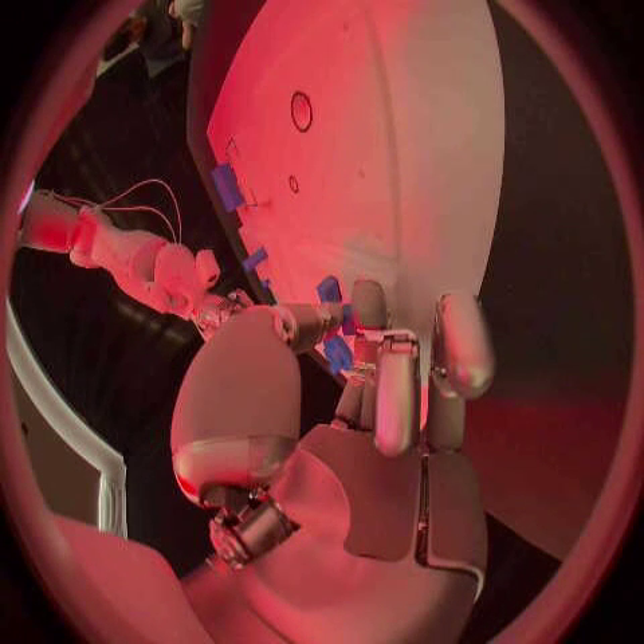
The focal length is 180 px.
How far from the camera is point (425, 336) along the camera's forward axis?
0.121 m

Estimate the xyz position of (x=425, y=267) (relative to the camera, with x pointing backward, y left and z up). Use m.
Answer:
(-0.096, -0.059, 0.026)

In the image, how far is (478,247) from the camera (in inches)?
2.63

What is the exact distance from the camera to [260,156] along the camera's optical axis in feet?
0.478

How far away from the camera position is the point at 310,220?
0.147 meters

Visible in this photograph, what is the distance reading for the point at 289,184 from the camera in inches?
5.53

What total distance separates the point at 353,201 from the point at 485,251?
7.7 cm

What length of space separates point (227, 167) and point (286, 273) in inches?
6.23

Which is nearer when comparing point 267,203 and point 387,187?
point 387,187

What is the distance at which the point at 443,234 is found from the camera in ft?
0.256

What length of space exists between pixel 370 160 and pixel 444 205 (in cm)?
4.2

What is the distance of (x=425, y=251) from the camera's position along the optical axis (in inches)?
3.58

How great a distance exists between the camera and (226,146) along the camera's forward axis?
0.195 meters

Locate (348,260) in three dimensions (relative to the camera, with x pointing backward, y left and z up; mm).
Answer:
(-142, -19, 40)

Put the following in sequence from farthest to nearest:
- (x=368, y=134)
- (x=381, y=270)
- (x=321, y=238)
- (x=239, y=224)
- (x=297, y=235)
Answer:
1. (x=239, y=224)
2. (x=297, y=235)
3. (x=321, y=238)
4. (x=381, y=270)
5. (x=368, y=134)

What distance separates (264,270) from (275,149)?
0.682 feet

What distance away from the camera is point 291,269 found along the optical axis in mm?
232

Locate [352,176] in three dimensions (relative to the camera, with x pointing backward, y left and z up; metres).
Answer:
(-0.093, -0.016, 0.069)

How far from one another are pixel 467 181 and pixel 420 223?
1.23 inches

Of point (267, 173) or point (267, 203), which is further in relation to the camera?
point (267, 203)

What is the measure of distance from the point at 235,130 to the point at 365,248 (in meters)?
0.178

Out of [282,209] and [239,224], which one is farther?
[239,224]

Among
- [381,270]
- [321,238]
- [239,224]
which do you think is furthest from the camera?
[239,224]
